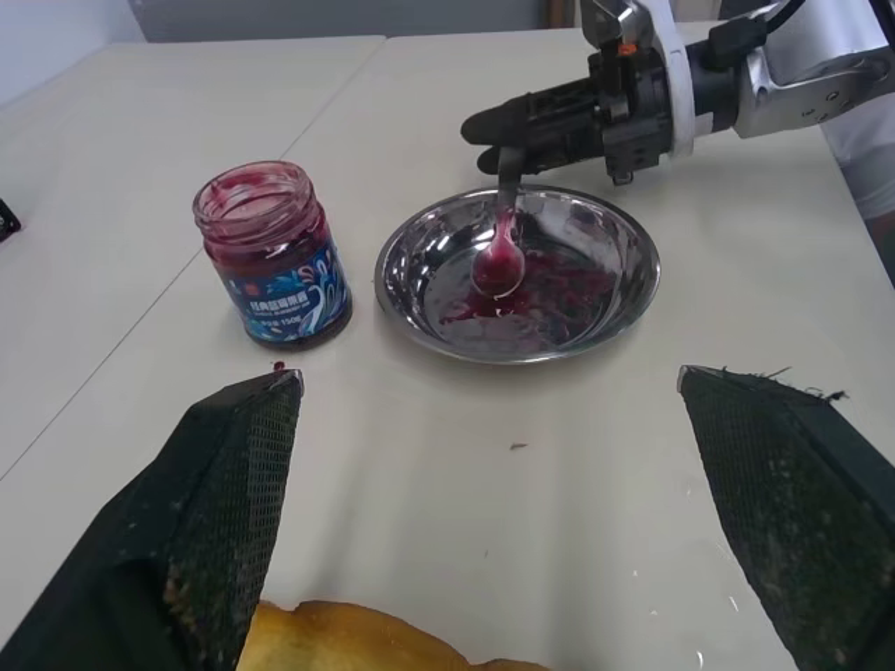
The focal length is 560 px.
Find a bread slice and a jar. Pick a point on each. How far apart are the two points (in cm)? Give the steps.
Bread slice: at (322, 636), depth ≈ 16.5 cm
Jar: at (262, 224), depth ≈ 23.3 cm
Gap in the image plane ≈ 14.3 cm
Depth gap = 23.3 − 16.5 = 6.8 cm
Distance = √(gap in the image plane² + depth gap²) = √(14.3² + 6.8²) = 15.8 cm
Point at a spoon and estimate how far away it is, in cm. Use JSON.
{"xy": [498, 266], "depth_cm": 29.6}
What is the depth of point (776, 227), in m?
0.313
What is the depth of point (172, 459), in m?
0.067
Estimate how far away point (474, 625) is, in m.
0.185
